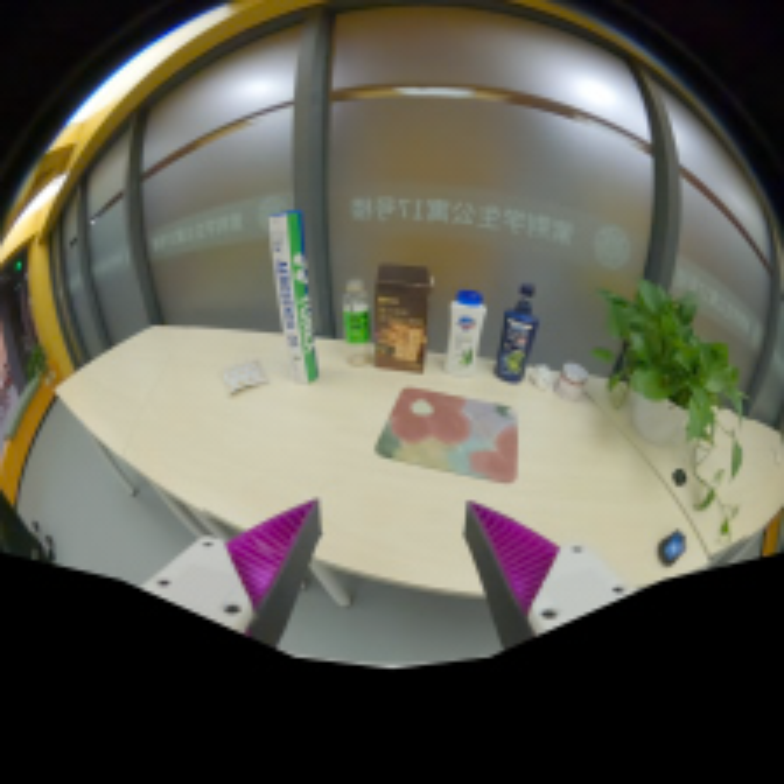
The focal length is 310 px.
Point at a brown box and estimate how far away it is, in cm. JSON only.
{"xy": [404, 316], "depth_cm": 65.4}
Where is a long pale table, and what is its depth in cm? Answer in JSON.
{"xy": [211, 439], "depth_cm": 55.2}
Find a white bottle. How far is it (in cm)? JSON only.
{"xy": [467, 334], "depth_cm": 66.2}
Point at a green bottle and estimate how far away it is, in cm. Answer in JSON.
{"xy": [355, 323], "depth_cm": 69.1}
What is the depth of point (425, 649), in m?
0.77
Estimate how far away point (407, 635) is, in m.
0.82
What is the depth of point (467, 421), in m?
0.60
